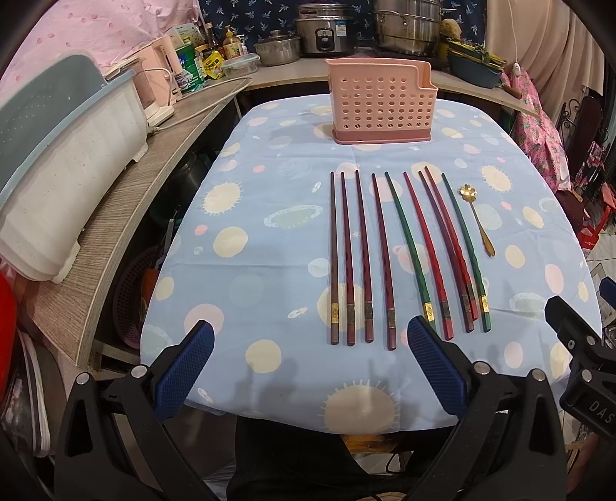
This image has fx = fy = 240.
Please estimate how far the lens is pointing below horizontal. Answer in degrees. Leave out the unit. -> 56
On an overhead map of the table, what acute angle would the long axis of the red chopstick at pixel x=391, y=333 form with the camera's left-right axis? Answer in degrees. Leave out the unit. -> 86
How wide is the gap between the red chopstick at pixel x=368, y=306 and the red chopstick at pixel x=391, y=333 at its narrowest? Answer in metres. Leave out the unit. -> 0.013
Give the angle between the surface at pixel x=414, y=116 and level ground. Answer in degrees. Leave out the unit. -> 89
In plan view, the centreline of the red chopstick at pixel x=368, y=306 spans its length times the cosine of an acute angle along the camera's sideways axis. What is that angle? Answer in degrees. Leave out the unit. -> 86
